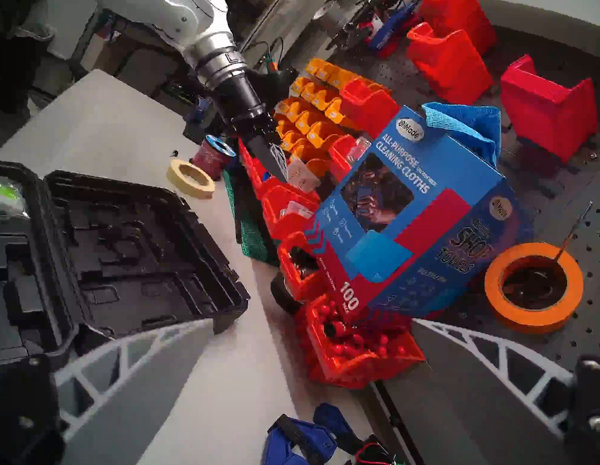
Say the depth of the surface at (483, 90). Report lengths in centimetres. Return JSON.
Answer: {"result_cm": 50.1}
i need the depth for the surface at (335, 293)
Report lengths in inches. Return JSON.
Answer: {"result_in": 14.8}
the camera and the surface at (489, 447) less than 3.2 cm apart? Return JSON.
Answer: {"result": false}
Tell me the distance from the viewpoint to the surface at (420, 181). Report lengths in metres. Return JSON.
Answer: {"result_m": 0.322}
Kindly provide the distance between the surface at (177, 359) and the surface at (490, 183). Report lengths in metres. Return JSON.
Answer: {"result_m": 0.295}
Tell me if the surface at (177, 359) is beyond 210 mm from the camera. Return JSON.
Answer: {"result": false}
